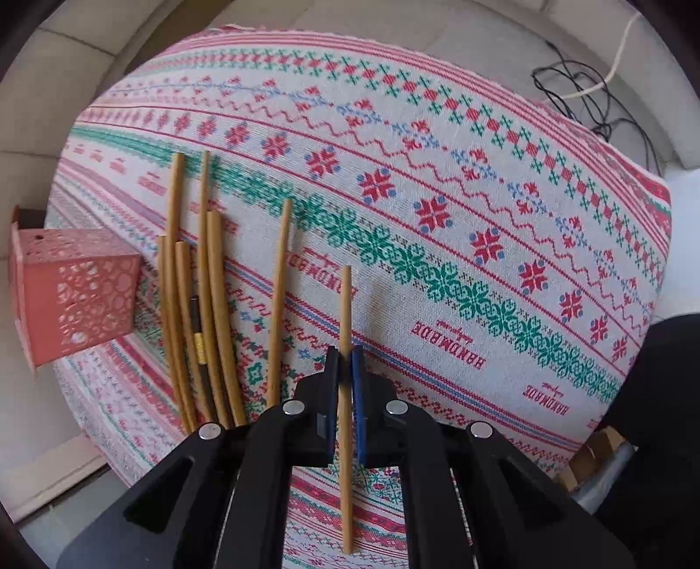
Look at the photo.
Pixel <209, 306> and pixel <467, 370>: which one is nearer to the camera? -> Pixel <467, 370>
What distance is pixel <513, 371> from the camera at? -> 112 millimetres
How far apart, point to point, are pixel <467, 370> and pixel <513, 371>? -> 25 millimetres
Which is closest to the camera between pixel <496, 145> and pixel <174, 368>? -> Pixel <496, 145>
